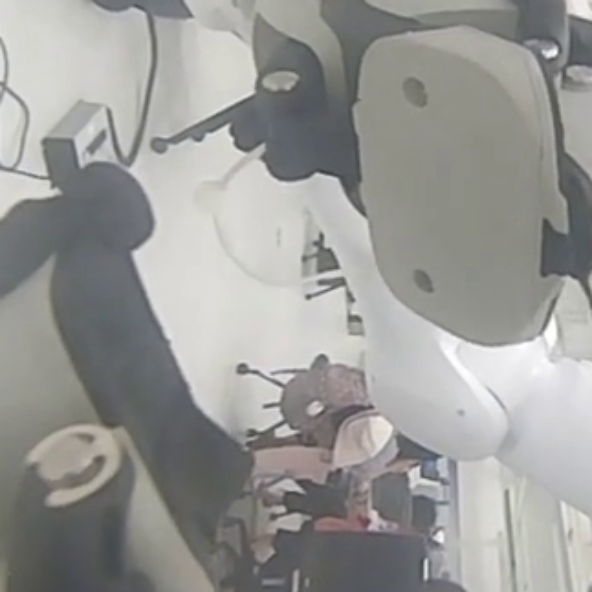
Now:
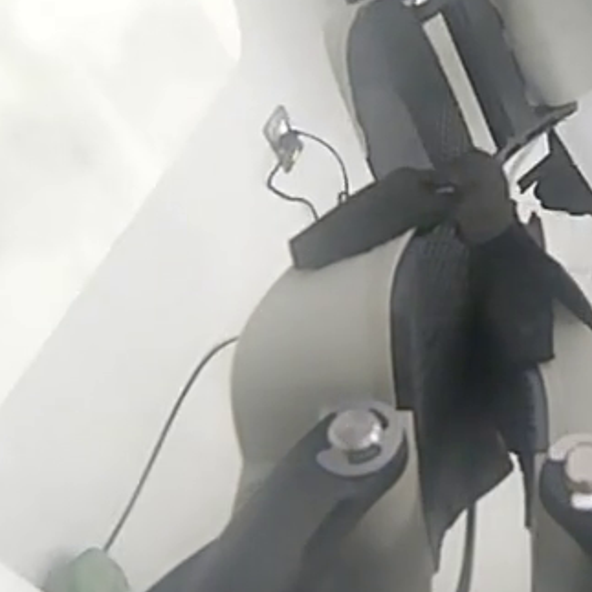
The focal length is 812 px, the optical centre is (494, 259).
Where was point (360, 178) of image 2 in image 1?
[23, 71]
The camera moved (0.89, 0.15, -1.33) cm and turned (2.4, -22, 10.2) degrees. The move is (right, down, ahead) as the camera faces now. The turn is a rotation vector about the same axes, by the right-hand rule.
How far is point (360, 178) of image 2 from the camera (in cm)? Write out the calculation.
Match in image 1: (23, 71)
Lens distortion: small
Without the rotation = (23, 71) rotated by (-2.4, 22, -10.2) degrees = (360, 178)
Disparity in x = 360 - 360 = 0 px, too small to triangulate
Depth ~ 219.1 cm
